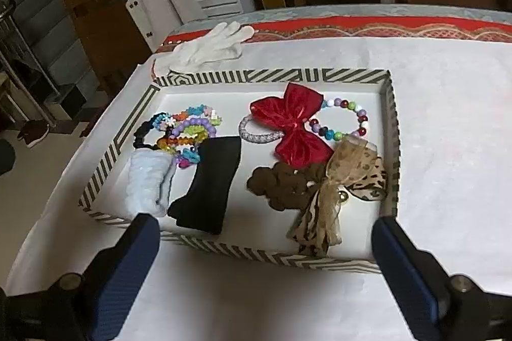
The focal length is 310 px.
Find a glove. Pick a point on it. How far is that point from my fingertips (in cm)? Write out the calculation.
Where the fingertips would meet: pixel (265, 220), depth ≈ 12.9 cm
Glove: pixel (221, 43), depth ≈ 52.3 cm
Forward = object depth - fingertip depth = 52.3 - 12.9 = 39.4 cm
Right of the fingertips ≈ -7.3 cm
Down from the fingertips ≈ -19.6 cm
Total distance = √(forward² + right² + down²) = √(39.4² + (-7.3)² + (-19.6)²) = 44.6 cm
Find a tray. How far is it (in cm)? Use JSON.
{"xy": [255, 230], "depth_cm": 28.2}
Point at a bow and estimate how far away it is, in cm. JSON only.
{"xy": [300, 148], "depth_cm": 31.6}
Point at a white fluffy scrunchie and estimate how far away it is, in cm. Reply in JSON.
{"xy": [151, 168], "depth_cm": 32.0}
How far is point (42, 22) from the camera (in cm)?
216.1
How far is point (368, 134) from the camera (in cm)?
32.6
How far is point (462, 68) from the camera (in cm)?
36.5
